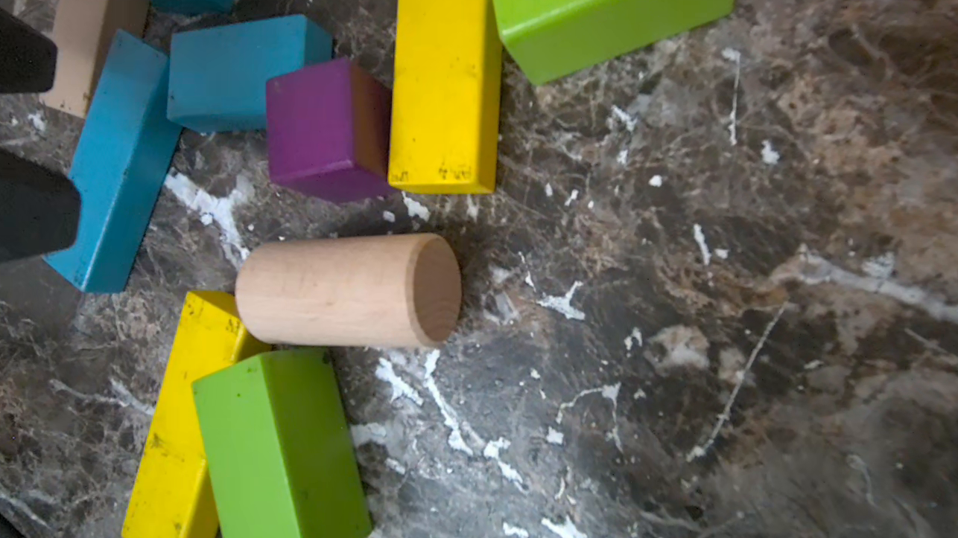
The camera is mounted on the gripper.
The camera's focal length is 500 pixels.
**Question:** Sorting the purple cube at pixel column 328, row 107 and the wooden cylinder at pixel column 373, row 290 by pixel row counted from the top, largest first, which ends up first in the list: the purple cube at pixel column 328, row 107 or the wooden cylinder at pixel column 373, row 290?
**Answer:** The wooden cylinder

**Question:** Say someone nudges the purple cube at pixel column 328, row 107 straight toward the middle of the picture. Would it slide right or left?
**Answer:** Right

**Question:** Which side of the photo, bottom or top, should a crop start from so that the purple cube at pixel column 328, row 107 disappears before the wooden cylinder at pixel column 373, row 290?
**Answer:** Top

